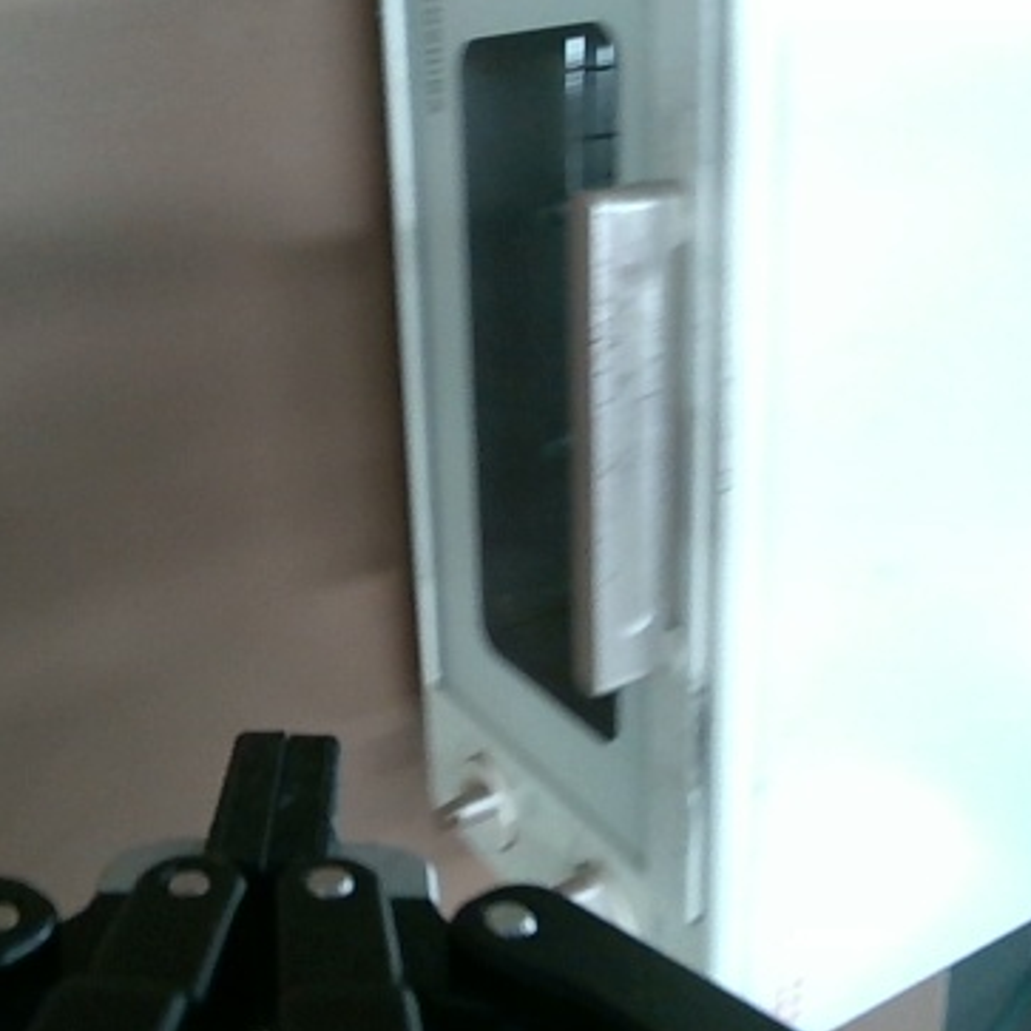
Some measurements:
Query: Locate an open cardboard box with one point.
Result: not found
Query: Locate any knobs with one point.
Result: (467, 808)
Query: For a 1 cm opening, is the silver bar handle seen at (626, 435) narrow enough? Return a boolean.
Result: false
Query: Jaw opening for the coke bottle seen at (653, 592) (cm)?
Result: not visible
